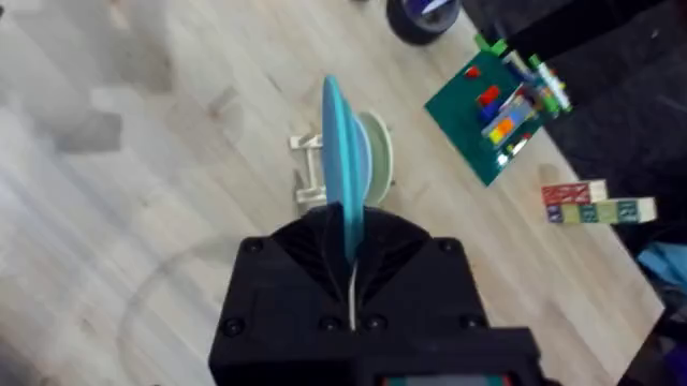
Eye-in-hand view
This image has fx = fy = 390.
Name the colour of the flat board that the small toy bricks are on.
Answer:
The board is dark green.
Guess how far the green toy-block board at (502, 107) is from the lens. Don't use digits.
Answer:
fifty-six centimetres
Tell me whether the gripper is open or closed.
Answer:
Closed, on a plate.
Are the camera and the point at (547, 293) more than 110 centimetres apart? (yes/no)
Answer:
no
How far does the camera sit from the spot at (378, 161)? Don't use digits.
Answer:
forty-three centimetres
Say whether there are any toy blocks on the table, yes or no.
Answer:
Yes, there are.
